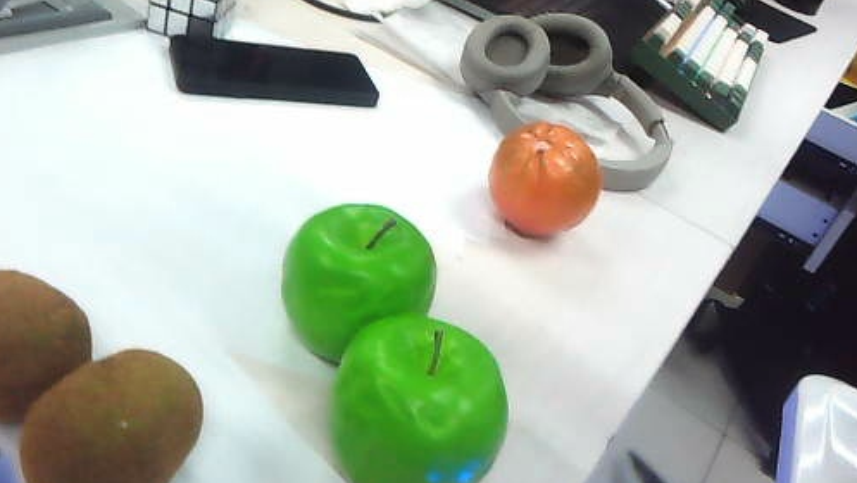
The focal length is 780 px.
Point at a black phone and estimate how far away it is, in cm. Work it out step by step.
Position in the image: (209, 68)
Endpoints: (172, 62), (372, 84)
Apparent size = sqrt((372 - 172)^2 + (84 - 62)^2) = 201 px
Real size ≈ 16.5 cm
Depth = focal length * real size / apparent size = 780 * 16.5 / 201 = 64.0 cm
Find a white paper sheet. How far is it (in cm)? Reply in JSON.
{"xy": [252, 482], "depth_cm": 34.0}
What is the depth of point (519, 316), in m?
0.48
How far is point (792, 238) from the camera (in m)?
1.46
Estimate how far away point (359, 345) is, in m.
0.34
